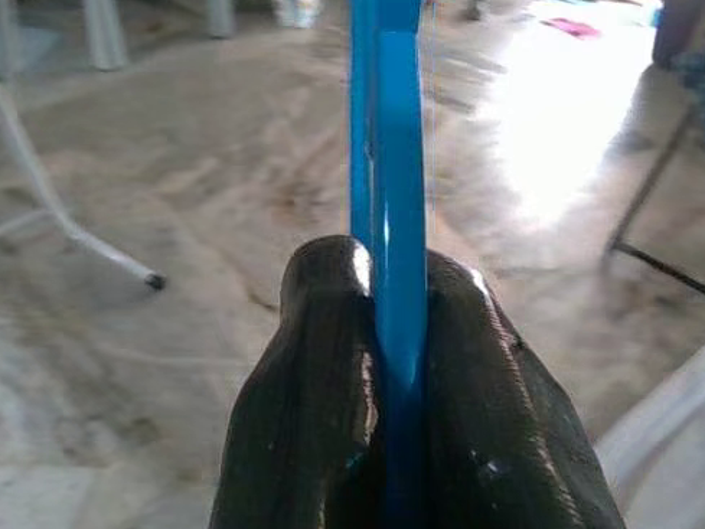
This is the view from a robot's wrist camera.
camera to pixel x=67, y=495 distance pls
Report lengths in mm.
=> approx. 837mm
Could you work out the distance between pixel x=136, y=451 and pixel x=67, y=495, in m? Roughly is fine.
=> approx. 0.10m
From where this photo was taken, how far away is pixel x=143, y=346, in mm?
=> approx. 998mm
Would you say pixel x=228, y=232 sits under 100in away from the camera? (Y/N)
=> Y
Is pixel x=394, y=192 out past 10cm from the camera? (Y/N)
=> N
